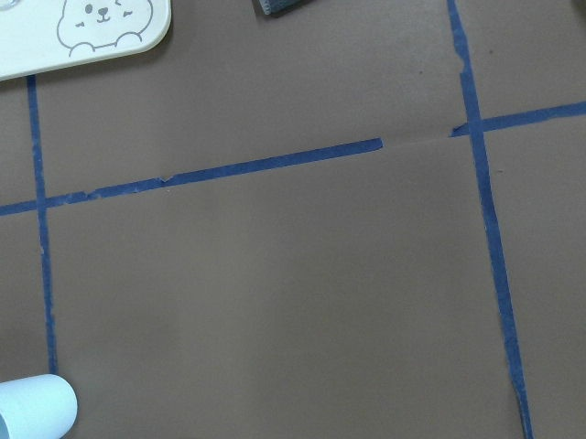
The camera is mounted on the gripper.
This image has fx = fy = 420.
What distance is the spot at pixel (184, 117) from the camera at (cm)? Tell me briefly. The spot at pixel (184, 117) has a depth from the camera of 38.3 centimetres.
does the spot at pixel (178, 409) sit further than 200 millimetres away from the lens yes
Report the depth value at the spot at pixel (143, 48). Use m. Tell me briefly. The camera is separated from the spot at pixel (143, 48) by 0.390 metres.
